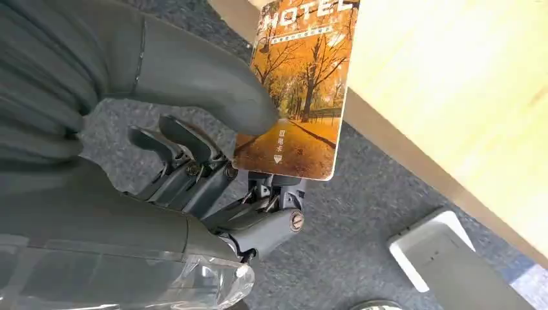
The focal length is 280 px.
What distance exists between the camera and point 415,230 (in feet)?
3.609

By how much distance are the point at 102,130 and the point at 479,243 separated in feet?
5.161

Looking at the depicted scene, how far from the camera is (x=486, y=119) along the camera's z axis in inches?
7.48

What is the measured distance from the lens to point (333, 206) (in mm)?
1089

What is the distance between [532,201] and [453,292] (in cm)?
89.2

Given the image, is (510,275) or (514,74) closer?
(514,74)

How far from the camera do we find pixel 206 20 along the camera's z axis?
2.933 ft

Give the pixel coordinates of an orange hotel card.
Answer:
(301, 90)

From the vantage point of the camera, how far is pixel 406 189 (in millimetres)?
1087

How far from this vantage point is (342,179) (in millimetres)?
1051

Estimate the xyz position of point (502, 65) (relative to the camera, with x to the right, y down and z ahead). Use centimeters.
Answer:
(14.7, -5.9, 17.9)

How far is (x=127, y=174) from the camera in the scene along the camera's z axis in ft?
3.299

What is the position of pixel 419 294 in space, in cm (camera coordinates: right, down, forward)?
(67.3, 64.2, 128.7)

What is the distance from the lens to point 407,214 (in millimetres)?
1124

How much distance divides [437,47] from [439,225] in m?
1.135

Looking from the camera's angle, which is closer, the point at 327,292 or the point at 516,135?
the point at 516,135

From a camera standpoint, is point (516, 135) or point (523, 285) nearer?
point (516, 135)

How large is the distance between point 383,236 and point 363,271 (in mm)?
193
